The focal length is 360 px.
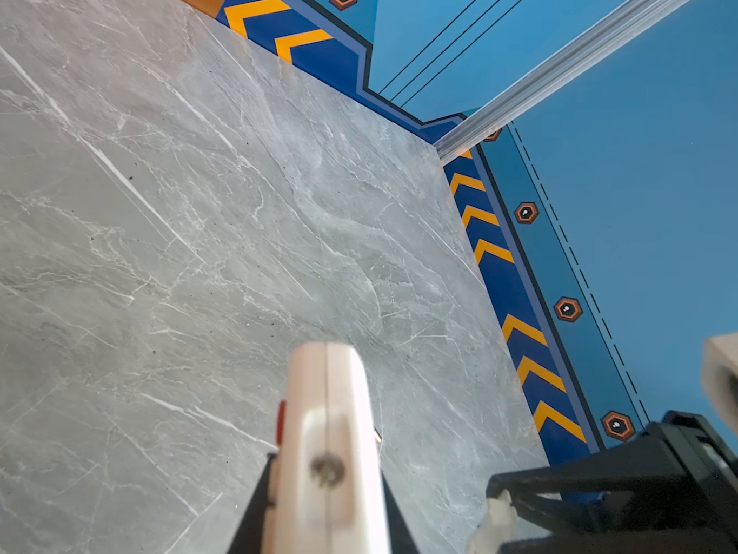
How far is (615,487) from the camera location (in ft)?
0.606

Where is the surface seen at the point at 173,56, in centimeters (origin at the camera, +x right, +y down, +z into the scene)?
(-21.3, -22.4, 36.3)

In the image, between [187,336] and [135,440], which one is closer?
[135,440]

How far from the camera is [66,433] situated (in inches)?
7.95

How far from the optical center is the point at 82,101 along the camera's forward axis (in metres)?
0.272

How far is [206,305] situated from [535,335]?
26.82 inches

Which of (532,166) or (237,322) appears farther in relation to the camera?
(532,166)

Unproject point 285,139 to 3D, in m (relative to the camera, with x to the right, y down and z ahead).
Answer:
(-0.111, -0.168, 0.457)

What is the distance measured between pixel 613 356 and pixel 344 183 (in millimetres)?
559

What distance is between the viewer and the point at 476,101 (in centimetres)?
81.3

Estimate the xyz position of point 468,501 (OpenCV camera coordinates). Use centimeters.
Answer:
(11.9, 26.1, 48.3)

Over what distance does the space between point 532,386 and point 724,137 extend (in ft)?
1.595

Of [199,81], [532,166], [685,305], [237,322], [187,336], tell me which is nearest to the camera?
[187,336]

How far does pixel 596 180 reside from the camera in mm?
733

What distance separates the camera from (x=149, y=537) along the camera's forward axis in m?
0.219

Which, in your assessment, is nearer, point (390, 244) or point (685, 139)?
point (390, 244)

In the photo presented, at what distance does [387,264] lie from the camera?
535 mm

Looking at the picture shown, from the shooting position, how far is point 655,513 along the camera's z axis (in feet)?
0.634

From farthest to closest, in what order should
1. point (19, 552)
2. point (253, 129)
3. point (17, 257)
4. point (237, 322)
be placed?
1. point (253, 129)
2. point (237, 322)
3. point (17, 257)
4. point (19, 552)

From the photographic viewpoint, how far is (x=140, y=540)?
0.705ft

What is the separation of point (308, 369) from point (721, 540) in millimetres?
183

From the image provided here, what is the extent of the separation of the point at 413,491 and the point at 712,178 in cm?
64.4

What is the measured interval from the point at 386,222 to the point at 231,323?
1.069 feet
